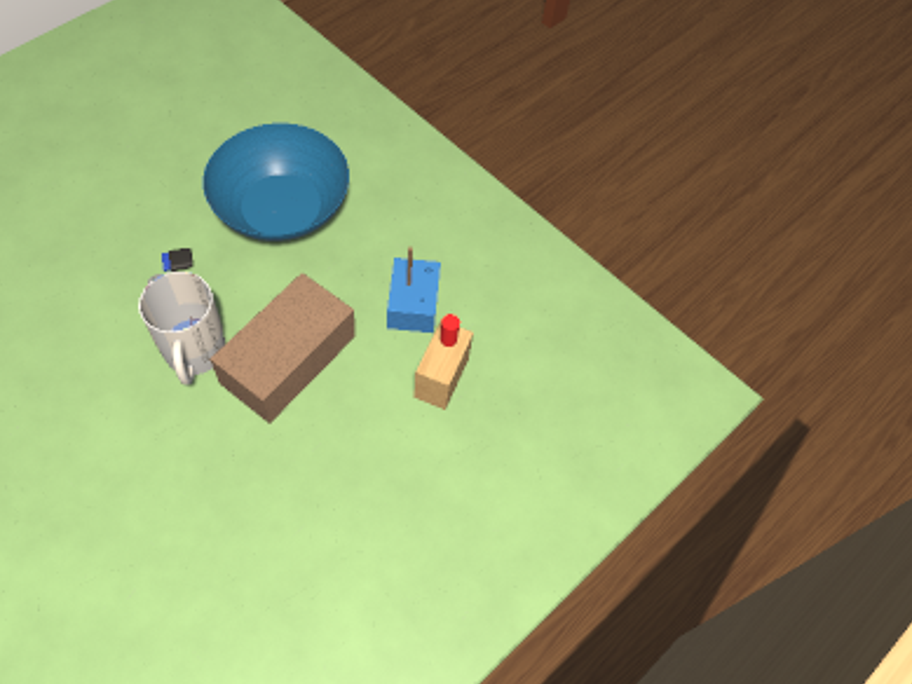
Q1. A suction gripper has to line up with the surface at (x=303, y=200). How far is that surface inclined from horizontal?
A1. around 0 degrees

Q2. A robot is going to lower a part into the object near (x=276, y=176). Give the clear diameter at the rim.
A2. around 0.171 metres

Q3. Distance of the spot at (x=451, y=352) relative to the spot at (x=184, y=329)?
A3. around 0.304 metres

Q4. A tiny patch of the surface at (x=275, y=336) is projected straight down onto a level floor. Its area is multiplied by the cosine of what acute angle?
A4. around 0 degrees

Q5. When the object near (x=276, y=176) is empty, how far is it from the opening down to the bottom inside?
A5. around 0.051 metres

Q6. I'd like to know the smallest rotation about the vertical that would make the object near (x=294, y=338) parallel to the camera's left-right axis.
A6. around 53 degrees

